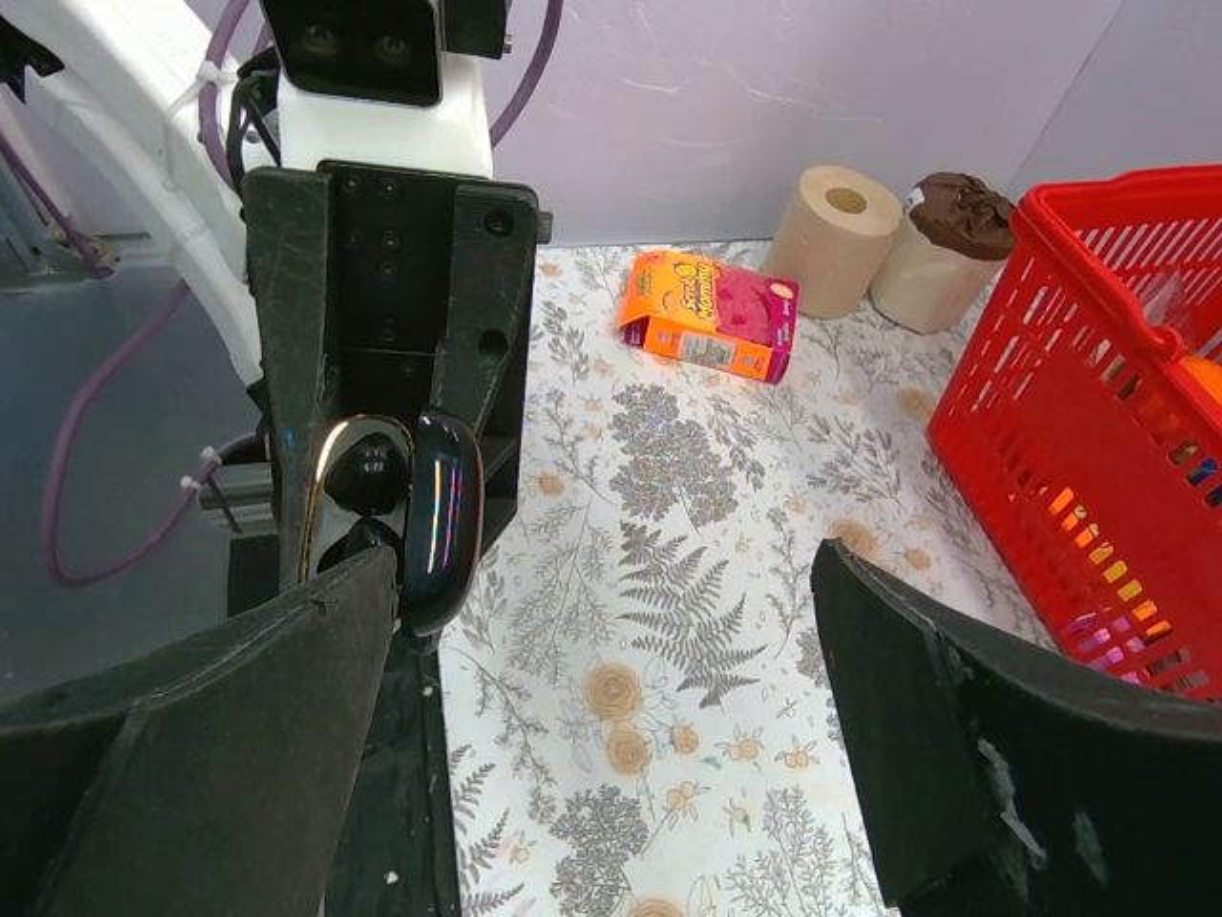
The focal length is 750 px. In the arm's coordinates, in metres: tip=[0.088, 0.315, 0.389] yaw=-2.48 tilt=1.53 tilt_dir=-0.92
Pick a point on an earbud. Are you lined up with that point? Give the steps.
Earbud: at (367, 472)
Spot straight below the gripper: (536, 881)
Gap right in the picture ~ -0.053 m
Gap up in the picture ~ 0.028 m
Picture right, in the arm's axes = (cos(yaw), sin(yaw)) = (cos(-2.48), sin(-2.48)) = (-0.789, -0.614)
Picture up, in the arm's axes = (-sin(yaw), cos(yaw)) = (0.614, -0.789)
Move = gap right * picture right + gap up * picture up = -0.053 * (-0.789, -0.614) + 0.028 * (0.614, -0.789) = (0.059, 0.010) m
Goal = tip + move = (0.088, 0.315) + (0.059, 0.010) = (0.147, 0.325) m
Length of the move = sqrt(0.059**2 + 0.010**2) = 0.060 m
Lined up (within 0.02 m)? 0.060 >= 0.02, so no
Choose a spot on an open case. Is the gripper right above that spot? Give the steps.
Open case: at (436, 522)
Spot straight below the gripper: (536, 881)
Gap right in the picture ~ -0.035 m
Gap up in the picture ~ 0.013 m
Picture right, in the arm's axes = (cos(yaw), sin(yaw)) = (cos(-2.48), sin(-2.48)) = (-0.789, -0.614)
Picture up, in the arm's axes = (-sin(yaw), cos(yaw)) = (0.614, -0.789)
Move = gap right * picture right + gap up * picture up = -0.035 * (-0.789, -0.614) + 0.013 * (0.614, -0.789) = (0.036, 0.011) m
Goal = tip + move = (0.088, 0.315) + (0.036, 0.011) = (0.124, 0.326) m
Length of the move = sqrt(0.036**2 + 0.011**2) = 0.038 m
Lined up (within 0.02 m)? 0.038 >= 0.02, so no
